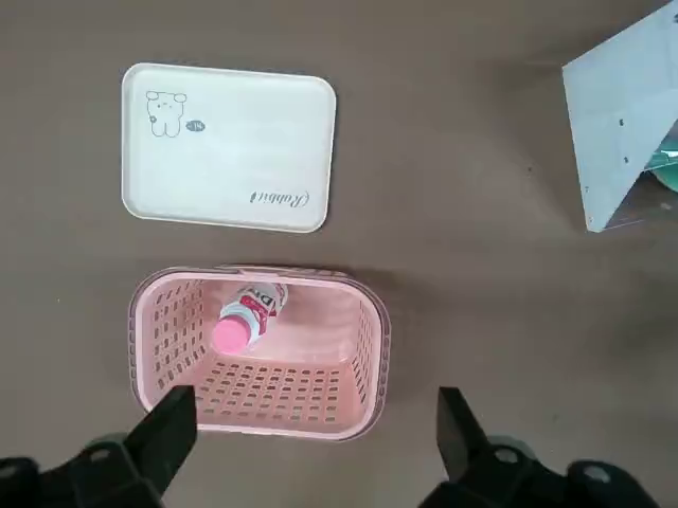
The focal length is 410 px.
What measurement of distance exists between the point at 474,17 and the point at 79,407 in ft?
2.811

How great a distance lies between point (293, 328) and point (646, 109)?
52.4 cm

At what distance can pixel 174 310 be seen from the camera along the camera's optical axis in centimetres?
54.0

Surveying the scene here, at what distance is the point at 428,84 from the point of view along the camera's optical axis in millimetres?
580

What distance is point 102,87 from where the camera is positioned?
1.945ft

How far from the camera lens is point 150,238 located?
62.7 centimetres

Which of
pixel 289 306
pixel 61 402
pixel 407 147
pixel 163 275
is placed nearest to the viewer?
pixel 163 275

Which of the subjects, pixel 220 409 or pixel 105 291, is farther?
pixel 105 291

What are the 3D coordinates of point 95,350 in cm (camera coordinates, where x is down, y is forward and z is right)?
(14.7, 65.9, -39.6)

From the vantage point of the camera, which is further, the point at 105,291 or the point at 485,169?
the point at 105,291

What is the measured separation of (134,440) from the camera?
0.354 feet

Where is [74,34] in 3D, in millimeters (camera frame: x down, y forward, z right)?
(-323, 582, -380)

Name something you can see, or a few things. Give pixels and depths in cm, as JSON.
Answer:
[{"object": "basket", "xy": [264, 398], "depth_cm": 56.4}]

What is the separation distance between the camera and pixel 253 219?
61.7 cm

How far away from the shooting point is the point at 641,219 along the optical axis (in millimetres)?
598

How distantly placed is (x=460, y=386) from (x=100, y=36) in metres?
0.749

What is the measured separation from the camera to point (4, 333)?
65.8 centimetres

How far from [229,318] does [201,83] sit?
357 mm
